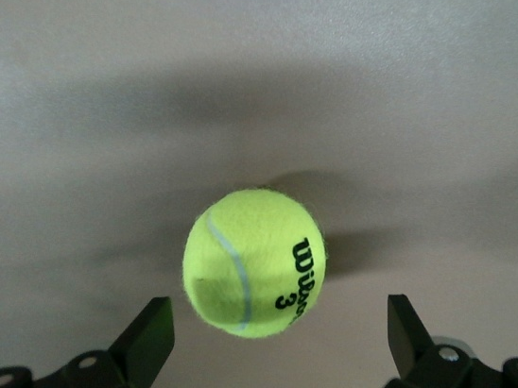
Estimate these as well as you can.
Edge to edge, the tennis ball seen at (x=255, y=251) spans 62 millimetres.
